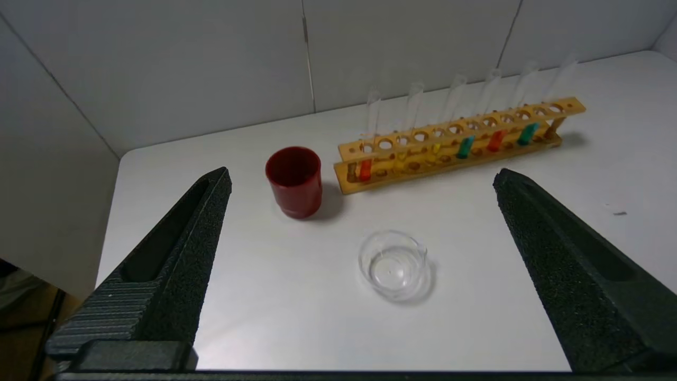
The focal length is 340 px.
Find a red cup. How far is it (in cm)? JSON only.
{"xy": [292, 165], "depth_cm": 54.7}
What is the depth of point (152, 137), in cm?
66.9
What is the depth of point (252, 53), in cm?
58.0
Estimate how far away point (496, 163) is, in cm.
59.1
